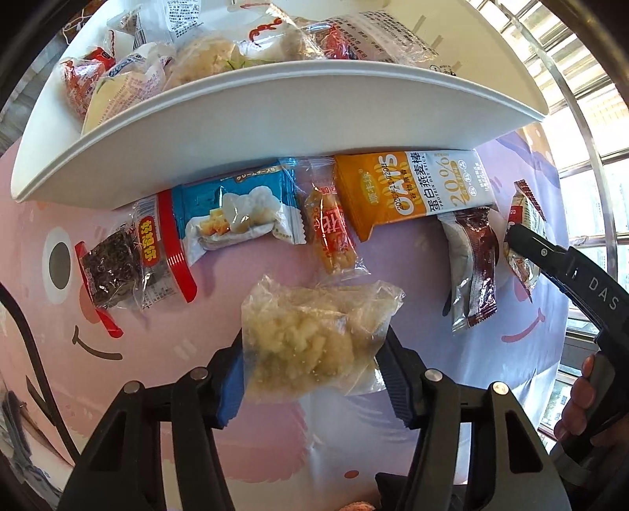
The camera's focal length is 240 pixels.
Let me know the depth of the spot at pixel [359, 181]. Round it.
13cm
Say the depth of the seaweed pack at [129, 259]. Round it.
12cm
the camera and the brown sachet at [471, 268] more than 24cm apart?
No
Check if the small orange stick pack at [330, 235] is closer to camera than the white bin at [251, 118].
No
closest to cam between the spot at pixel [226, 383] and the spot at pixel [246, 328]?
The spot at pixel [226, 383]
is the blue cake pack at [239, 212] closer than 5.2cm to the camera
No
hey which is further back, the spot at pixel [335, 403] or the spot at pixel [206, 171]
The spot at pixel [335, 403]
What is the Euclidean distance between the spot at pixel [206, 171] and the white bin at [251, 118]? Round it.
5cm
